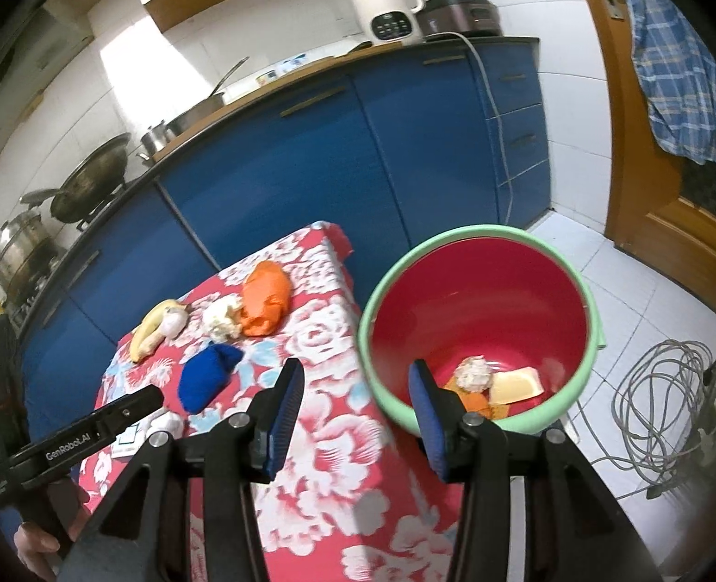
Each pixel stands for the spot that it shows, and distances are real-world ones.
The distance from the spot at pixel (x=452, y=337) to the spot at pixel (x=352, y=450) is 29.0 cm.
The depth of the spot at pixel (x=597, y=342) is 17.2 cm.
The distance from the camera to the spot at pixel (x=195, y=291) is 48.3 cm.
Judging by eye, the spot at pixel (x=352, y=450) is 18.3 cm from the camera.
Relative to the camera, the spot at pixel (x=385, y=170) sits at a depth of 65.5 cm.
